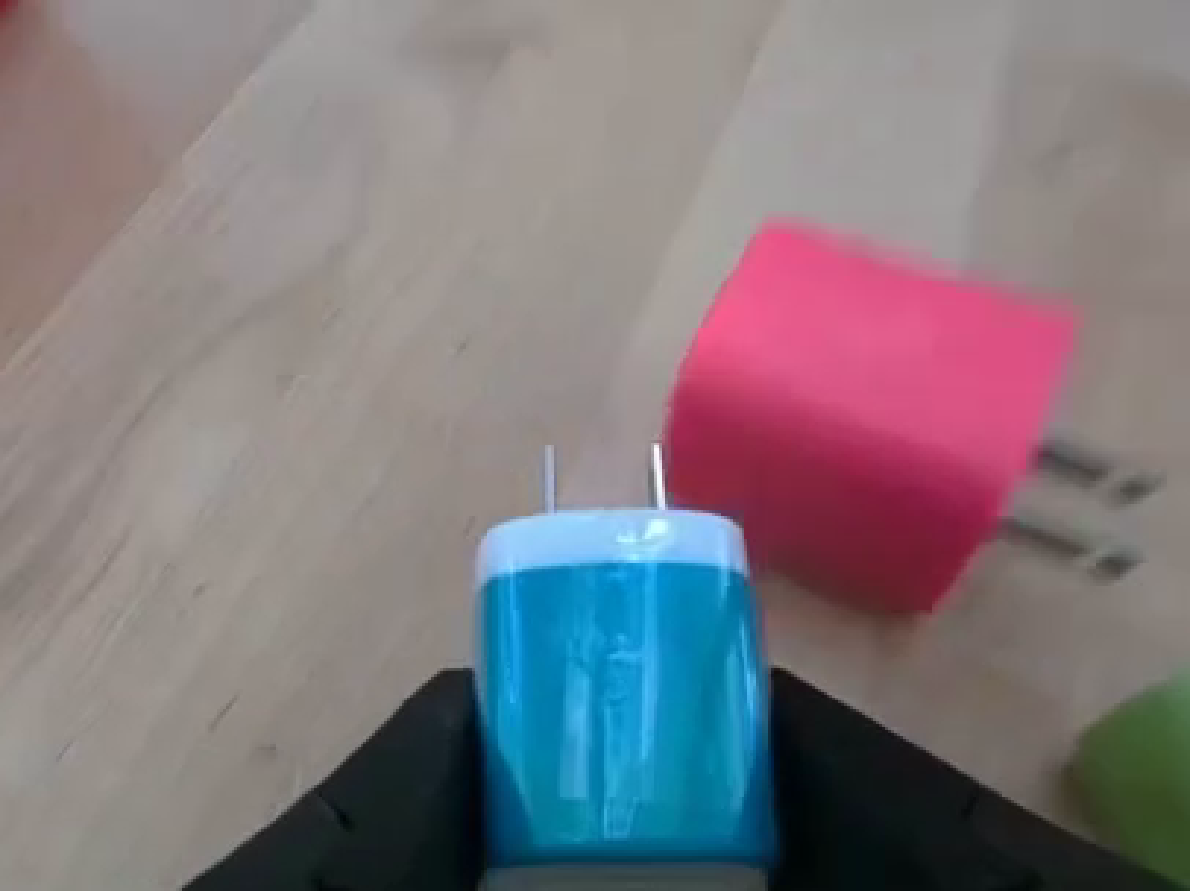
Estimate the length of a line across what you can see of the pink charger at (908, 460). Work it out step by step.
True size ≈ 4.2 cm
Edges: (861, 608), (966, 281)
Apparent size = √((966 − 861)² + (608 − 281)²) = 343 px
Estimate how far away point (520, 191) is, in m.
0.170
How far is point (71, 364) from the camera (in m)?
0.154
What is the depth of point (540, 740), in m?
0.087
